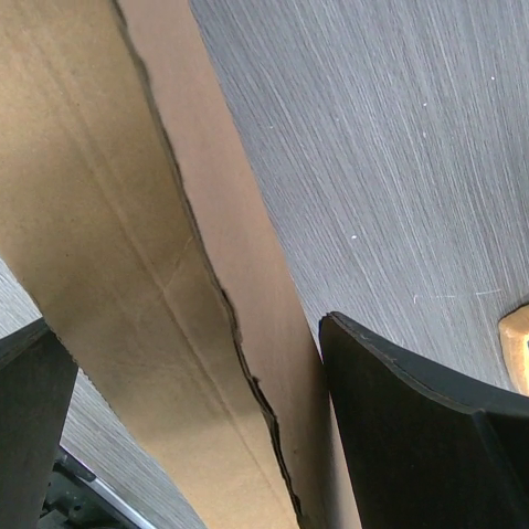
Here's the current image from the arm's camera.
how far is the cardboard at (19, 91) off the gripper centerline, left or right? left 3.0 centimetres
